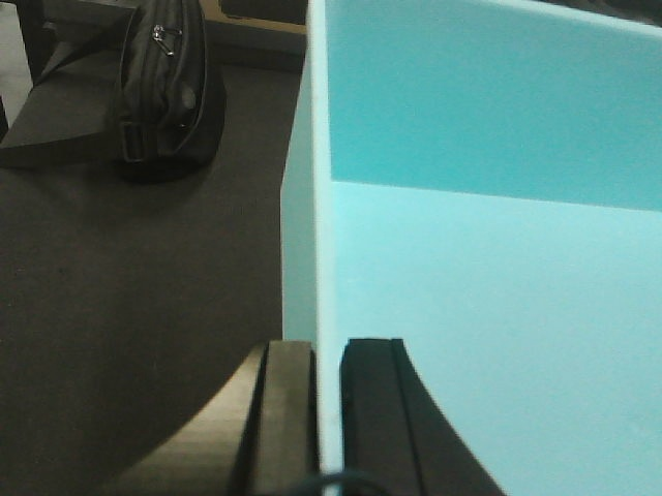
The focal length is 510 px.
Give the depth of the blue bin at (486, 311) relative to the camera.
23.7 centimeters.
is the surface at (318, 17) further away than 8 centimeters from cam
Yep.
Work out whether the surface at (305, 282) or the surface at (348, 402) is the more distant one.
The surface at (305, 282).
